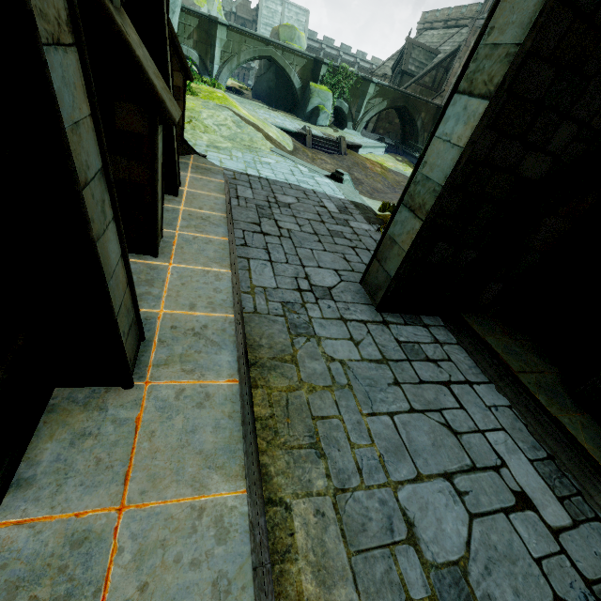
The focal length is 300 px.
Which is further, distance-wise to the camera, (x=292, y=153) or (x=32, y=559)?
(x=292, y=153)

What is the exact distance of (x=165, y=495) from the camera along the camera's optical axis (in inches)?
93.8

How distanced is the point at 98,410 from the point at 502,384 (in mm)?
5800

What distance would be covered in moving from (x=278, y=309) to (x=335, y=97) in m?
31.8

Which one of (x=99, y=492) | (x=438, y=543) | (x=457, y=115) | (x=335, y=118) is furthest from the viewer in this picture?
(x=335, y=118)

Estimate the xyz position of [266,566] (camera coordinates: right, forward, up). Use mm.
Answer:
(-276, 2422, -2146)

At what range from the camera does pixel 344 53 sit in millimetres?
57562

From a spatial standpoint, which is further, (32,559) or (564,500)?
(564,500)

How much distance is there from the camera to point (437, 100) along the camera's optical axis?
116 feet

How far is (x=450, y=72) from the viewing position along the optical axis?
3400 centimetres

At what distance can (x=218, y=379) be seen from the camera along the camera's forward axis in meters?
3.35

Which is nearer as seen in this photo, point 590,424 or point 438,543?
point 438,543

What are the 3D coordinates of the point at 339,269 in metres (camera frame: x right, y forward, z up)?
(0.89, 6.85, 0.70)

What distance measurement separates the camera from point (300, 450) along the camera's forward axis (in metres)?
3.28

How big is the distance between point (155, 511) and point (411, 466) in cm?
271

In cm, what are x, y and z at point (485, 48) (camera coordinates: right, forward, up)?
(250, 407, 342)

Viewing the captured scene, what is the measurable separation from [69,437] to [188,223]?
14.4 ft

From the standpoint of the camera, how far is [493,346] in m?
5.46

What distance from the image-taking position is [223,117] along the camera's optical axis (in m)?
14.7

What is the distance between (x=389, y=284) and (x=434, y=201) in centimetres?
158

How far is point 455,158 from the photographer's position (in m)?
4.38

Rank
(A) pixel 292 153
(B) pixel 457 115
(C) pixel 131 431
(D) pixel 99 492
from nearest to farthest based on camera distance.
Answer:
(D) pixel 99 492
(C) pixel 131 431
(B) pixel 457 115
(A) pixel 292 153

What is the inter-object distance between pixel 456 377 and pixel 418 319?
4.68 ft
